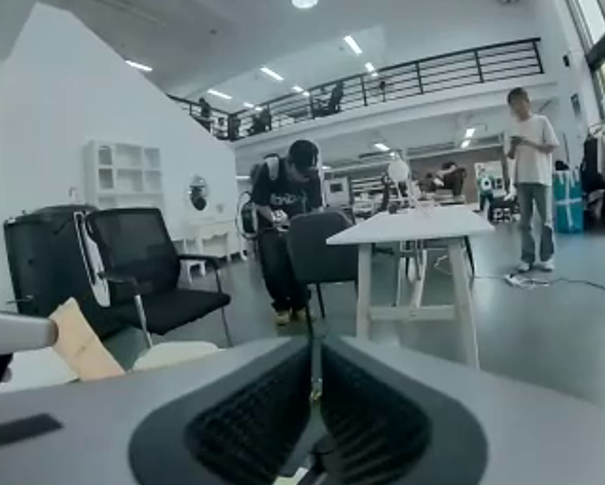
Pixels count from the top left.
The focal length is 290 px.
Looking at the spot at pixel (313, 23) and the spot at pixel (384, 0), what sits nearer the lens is the spot at pixel (384, 0).
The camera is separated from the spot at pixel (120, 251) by 1.44 metres.
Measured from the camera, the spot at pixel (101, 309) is 2.00 metres away.
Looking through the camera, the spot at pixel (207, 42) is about 6.18 metres away.
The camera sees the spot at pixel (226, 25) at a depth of 5.70 metres.
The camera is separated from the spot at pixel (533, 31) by 3.59 metres.
